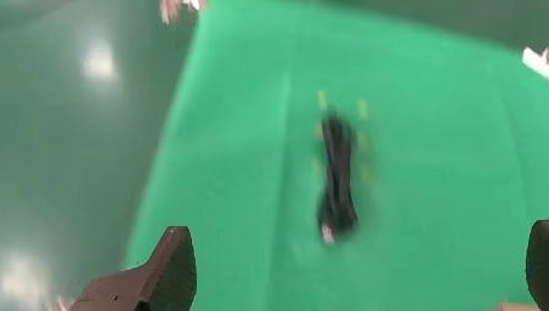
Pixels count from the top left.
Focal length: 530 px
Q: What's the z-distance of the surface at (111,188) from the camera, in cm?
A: About 59.0 cm.
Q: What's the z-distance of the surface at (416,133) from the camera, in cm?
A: About 71.9 cm.
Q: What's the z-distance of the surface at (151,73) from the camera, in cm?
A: About 70.6 cm.
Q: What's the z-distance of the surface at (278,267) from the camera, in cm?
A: About 55.9 cm.
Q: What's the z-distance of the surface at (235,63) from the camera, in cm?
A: About 74.4 cm.
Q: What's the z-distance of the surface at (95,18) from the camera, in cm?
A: About 74.9 cm.
